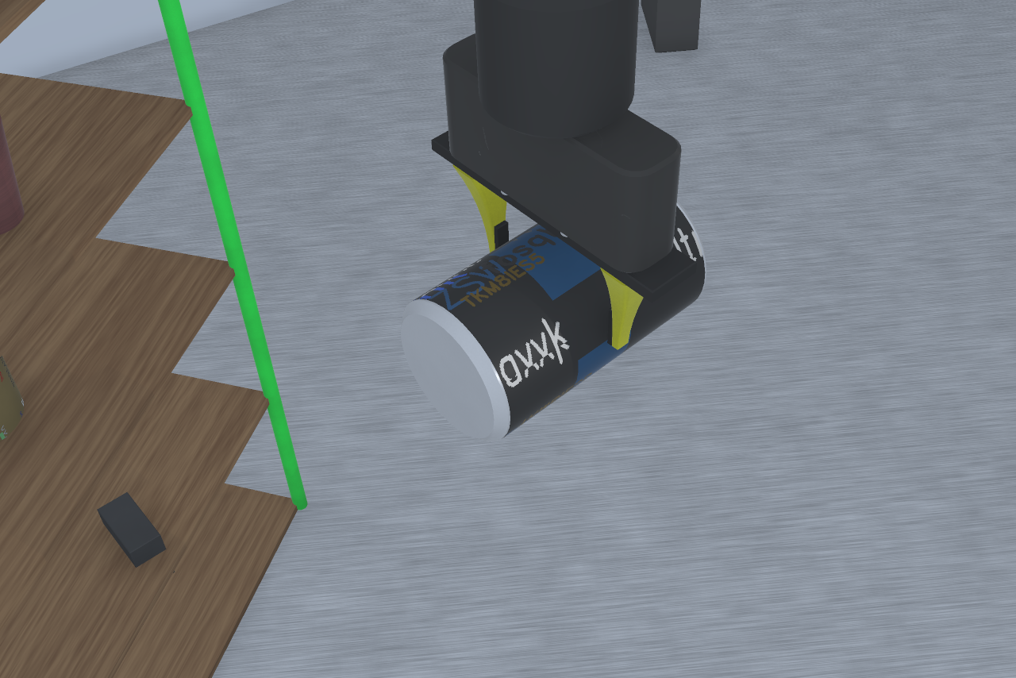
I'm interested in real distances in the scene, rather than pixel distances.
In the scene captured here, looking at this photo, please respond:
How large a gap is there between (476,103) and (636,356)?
4.073 feet

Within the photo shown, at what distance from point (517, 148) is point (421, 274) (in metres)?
1.37

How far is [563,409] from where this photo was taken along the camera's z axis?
5.368ft

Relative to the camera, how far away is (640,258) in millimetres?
454

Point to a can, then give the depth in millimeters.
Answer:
(525, 329), 488 millimeters

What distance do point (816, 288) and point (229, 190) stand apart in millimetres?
914

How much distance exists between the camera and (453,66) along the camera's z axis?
474mm

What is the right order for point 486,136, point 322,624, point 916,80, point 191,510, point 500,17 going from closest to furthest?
point 500,17
point 486,136
point 191,510
point 322,624
point 916,80

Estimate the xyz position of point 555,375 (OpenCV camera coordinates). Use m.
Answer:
(0.019, 0.014, 0.498)

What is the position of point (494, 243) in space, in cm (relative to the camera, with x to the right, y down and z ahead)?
(-0.6, -4.1, 54.2)

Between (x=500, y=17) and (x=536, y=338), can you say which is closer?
(x=500, y=17)

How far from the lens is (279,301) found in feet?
5.92

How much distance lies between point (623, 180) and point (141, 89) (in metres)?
1.94

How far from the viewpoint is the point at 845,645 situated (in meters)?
1.38

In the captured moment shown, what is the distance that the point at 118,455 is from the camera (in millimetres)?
1348

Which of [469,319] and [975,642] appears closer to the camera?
[469,319]

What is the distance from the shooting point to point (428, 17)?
7.648ft

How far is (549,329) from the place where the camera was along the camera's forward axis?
493 mm
